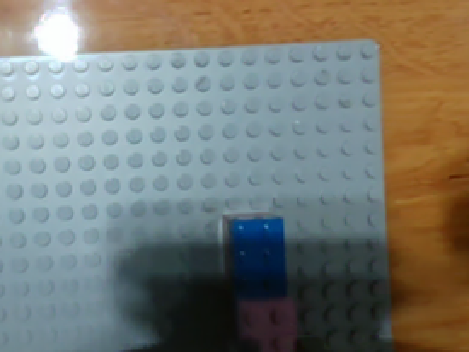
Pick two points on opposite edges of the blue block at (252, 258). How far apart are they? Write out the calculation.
True span ≈ 1.5 cm
Edge pixels: (232, 260), (284, 257)
Apparent span = sqrt((284 - 232)^2 + (260 - 257)^2) = 52 px
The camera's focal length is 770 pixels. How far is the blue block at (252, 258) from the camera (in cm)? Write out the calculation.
Distance = focal length * true span / apparent span = 770 * 1.5 / 52 = 22.2 cm
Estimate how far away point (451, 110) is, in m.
0.263
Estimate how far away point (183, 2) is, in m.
0.255
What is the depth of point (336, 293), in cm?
25.9
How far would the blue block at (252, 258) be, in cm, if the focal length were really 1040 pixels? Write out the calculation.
Distance = focal length * true span / apparent span = 1040 * 1.5 / 52 = 30.0 cm
